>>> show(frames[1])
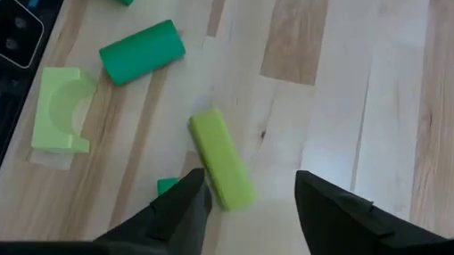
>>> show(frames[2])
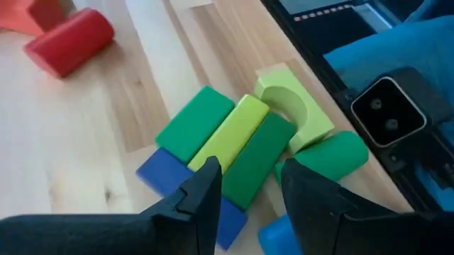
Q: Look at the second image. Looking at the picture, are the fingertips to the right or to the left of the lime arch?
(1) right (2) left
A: 2
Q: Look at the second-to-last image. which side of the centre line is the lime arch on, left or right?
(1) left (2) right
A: 1
